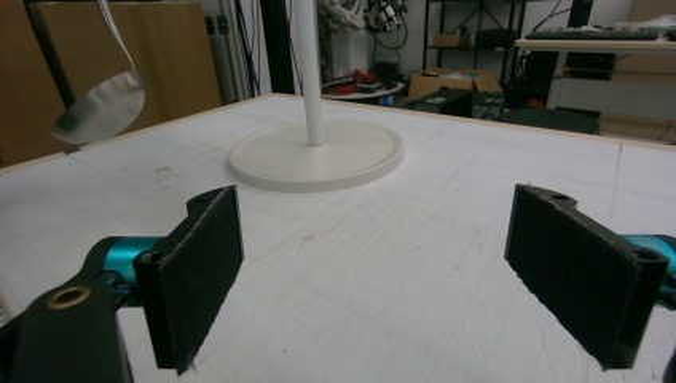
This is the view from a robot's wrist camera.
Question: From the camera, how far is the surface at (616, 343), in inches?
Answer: 2.6 inches.

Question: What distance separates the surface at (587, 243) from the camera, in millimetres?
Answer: 72 millimetres.

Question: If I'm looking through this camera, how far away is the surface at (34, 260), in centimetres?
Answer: 26.0 centimetres.

